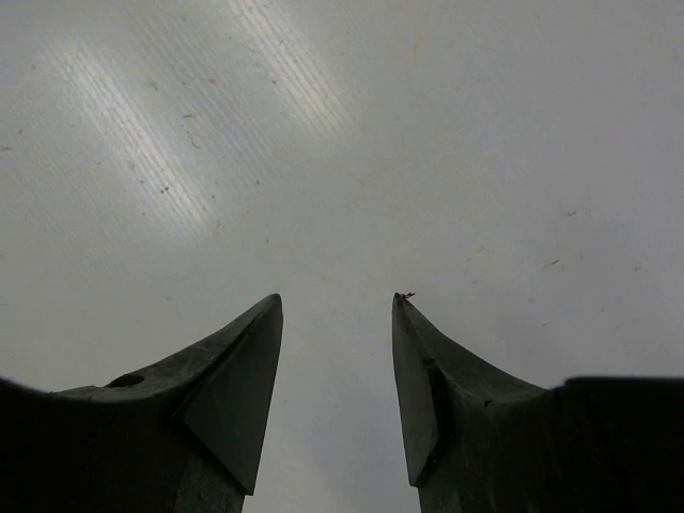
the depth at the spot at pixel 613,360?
around 297 mm
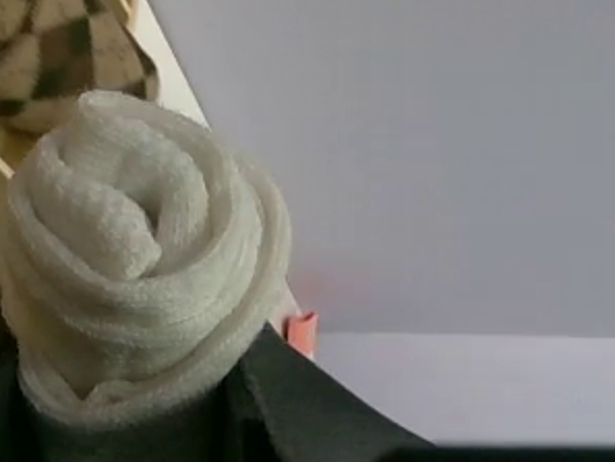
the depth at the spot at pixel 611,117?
around 579 mm
